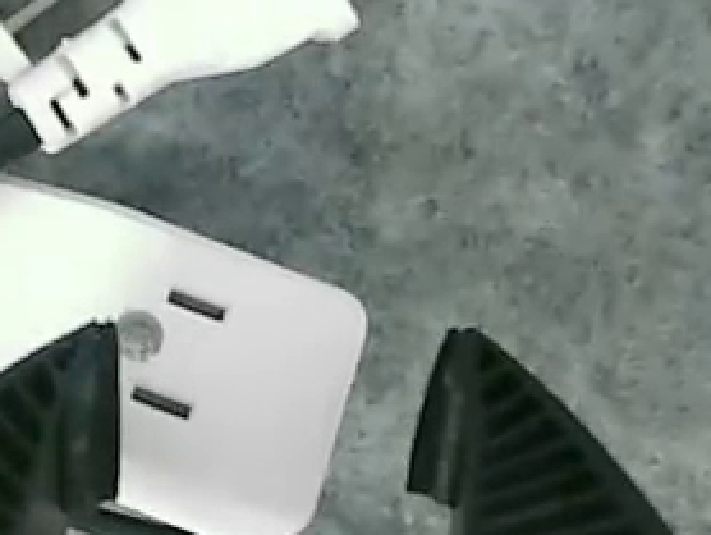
How far back from the lens is the surface at (510,247) in cm? Round it.
approx. 16 centimeters

How far back from the lens is the surface at (443,142) in cm? Round it.
approx. 15 centimeters

How far back from the lens is the surface at (75,67) in cm? Round it.
approx. 13 centimeters

How far back from the lens is the surface at (517,472) in cm? Round it.
approx. 11 centimeters

How far back from the lens is the surface at (574,326) in cm? Round it.
approx. 16 centimeters

How far back from the lens is the surface at (65,380) in cm? Round it.
approx. 11 centimeters

Tell me the distance from the viewpoint to the surface at (630,418). Report lengths in cm. Round it.
approx. 17 centimeters

